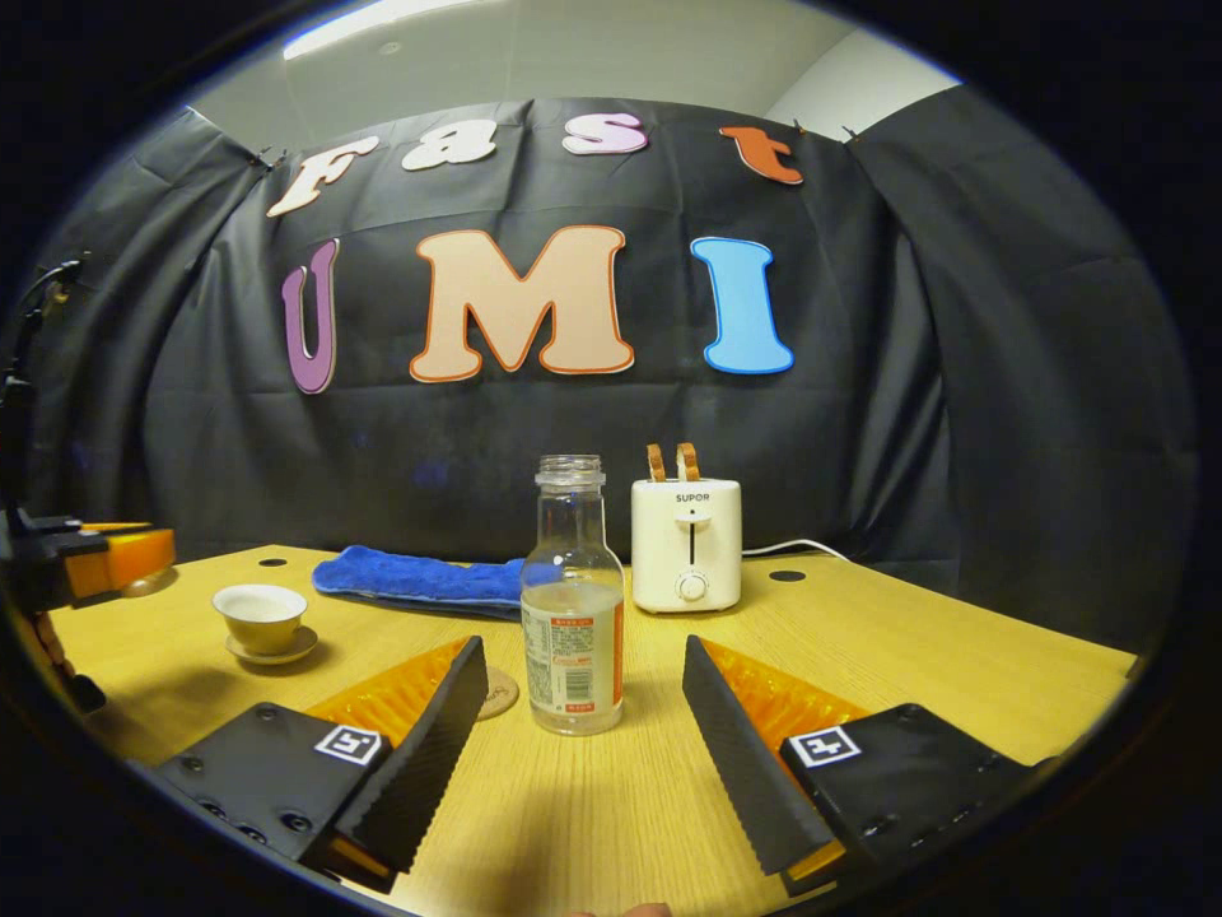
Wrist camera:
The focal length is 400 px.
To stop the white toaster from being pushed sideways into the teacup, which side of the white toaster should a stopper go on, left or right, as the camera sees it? Left
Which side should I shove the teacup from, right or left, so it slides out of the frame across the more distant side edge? Left
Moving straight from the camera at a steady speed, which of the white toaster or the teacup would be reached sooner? The teacup
